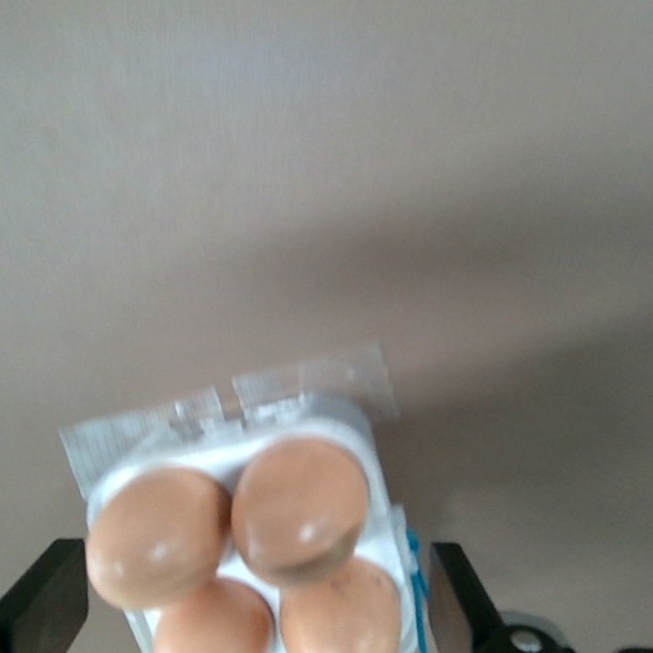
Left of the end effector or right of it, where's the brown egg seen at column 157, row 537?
left
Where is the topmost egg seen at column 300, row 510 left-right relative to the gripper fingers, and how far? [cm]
right by 1.0
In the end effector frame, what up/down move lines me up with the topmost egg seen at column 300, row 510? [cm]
up by 1.6
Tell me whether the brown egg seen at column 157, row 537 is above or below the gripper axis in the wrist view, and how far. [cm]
up by 0.7
